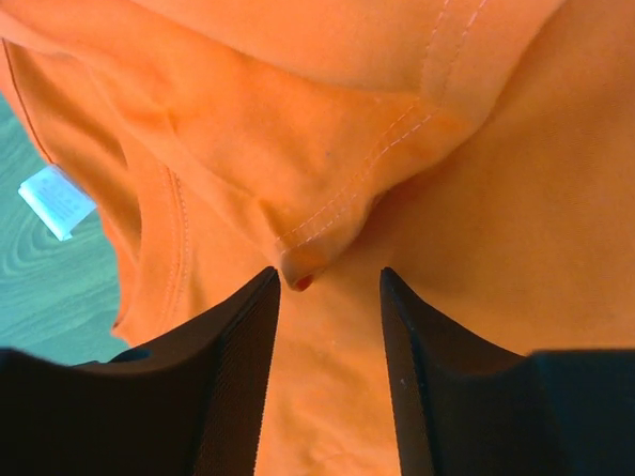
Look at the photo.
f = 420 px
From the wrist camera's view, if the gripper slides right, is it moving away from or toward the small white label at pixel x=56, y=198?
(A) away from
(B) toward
(A)
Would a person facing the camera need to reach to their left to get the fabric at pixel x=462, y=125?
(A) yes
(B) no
(A)
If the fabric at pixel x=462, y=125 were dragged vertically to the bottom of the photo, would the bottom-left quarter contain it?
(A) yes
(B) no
(B)
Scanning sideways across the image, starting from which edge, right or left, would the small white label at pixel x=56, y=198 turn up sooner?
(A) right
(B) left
(B)
